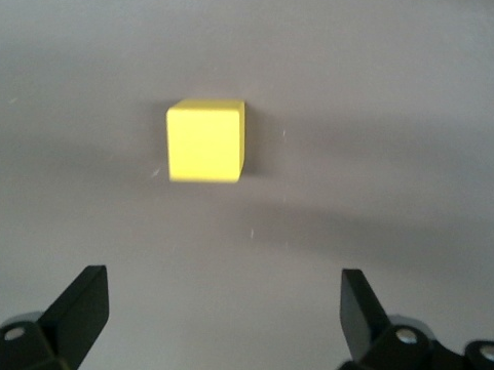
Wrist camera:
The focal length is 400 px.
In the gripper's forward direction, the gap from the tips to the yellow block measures 4 inches.
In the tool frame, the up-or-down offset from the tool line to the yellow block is 2 inches up.
